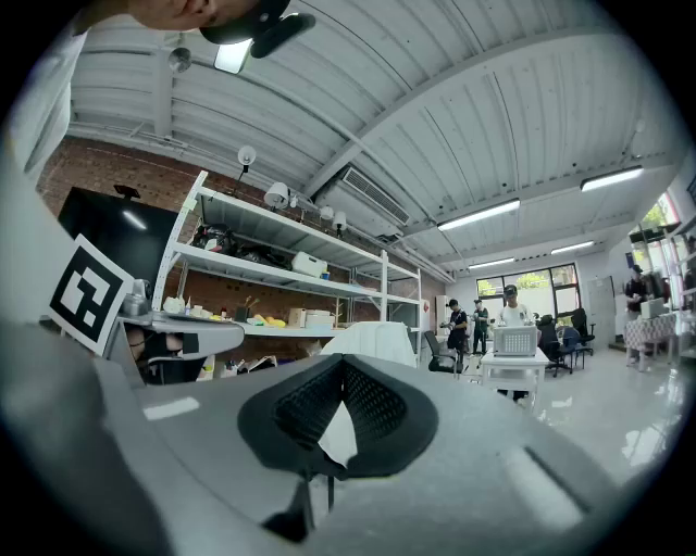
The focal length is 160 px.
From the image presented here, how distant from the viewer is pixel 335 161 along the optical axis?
151.8cm

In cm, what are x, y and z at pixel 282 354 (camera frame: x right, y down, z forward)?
(-69.6, 87.4, 162.7)

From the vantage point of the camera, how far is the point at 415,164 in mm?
1627

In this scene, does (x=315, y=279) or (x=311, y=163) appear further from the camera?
(x=311, y=163)

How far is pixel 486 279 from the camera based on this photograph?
444.3cm

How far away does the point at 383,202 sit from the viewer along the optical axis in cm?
198.9

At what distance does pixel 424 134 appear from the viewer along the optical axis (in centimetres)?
124.1

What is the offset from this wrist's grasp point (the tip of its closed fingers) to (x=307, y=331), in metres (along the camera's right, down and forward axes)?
(-0.284, 0.376, 1.074)

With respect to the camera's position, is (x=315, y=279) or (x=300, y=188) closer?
(x=315, y=279)

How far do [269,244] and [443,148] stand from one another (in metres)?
2.157

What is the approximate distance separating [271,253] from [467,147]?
86.54 inches

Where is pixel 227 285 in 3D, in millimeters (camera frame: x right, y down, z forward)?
(-1129, 99, 1375)

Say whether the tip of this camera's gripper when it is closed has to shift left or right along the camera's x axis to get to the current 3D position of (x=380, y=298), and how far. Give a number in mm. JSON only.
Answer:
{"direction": "right", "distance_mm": 397}

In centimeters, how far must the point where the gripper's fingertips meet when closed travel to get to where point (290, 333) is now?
111.4

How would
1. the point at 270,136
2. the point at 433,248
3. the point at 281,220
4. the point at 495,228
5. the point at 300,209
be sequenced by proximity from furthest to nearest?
the point at 433,248, the point at 495,228, the point at 300,209, the point at 270,136, the point at 281,220

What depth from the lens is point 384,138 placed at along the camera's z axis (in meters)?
1.370

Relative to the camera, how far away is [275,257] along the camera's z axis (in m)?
1.127

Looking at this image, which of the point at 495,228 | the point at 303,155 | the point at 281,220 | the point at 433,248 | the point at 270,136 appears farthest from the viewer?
the point at 433,248

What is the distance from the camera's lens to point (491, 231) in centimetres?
264.4

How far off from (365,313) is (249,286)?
1693 millimetres

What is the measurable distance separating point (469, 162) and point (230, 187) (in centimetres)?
273.2

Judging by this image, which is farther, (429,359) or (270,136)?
(429,359)

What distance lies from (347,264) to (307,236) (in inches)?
35.30

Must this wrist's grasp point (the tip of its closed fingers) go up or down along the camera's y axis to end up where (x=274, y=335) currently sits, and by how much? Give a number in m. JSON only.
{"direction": "down", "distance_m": 0.350}

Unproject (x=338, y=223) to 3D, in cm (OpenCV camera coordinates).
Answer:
(-7.4, -53.6, 165.5)

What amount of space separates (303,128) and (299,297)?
181.9 cm

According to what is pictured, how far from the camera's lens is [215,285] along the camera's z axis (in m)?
1.298
